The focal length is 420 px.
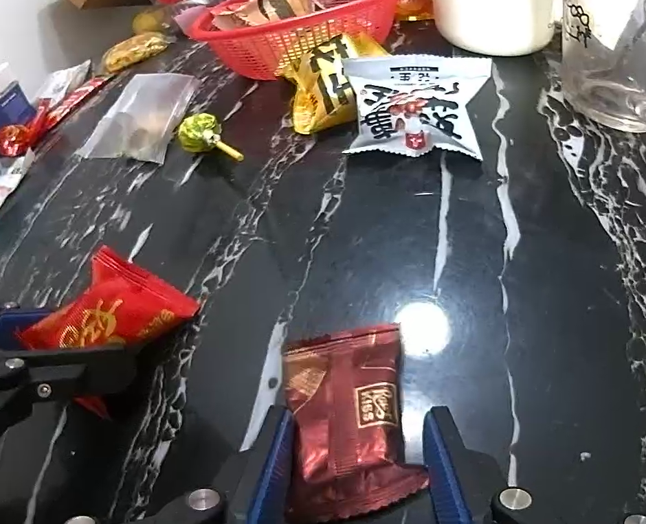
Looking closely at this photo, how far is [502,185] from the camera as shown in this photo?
18.5 cm

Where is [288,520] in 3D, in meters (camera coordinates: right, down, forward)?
(-0.012, 0.076, 0.109)

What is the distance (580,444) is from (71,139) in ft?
1.516

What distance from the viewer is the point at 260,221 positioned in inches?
7.98

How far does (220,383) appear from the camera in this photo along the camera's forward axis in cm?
14.9

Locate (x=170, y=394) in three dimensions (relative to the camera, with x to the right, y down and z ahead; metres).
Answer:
(-0.060, 0.050, 0.151)

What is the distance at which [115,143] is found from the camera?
10.47 inches

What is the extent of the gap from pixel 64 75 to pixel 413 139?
503 millimetres

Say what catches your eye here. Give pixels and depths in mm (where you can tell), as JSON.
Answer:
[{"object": "glass mug", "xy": [621, 38]}, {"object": "dark brown snack packet", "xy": [346, 416], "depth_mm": 117}]

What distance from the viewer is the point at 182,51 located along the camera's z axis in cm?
45.1

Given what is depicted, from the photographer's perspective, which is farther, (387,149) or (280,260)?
(387,149)

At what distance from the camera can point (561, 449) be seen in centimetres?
10.6

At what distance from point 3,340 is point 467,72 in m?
0.249

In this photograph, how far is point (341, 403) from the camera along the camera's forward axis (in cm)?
12.1

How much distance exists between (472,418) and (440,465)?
1.55 inches

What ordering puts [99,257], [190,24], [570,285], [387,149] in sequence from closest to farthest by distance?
[570,285]
[99,257]
[387,149]
[190,24]

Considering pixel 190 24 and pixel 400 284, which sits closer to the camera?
pixel 400 284

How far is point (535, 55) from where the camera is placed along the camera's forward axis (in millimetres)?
276
